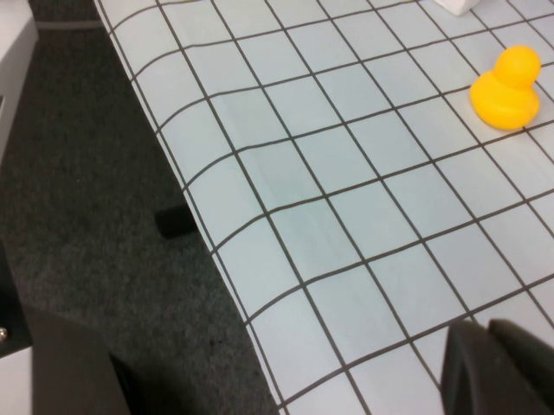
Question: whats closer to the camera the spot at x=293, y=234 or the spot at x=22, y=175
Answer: spot at x=293, y=234

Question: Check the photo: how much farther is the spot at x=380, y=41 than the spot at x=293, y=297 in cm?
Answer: 11.6

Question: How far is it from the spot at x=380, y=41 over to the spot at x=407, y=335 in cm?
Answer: 22.8

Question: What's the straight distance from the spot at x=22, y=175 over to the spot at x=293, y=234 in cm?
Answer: 92.6

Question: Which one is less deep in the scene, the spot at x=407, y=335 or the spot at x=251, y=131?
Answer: spot at x=407, y=335

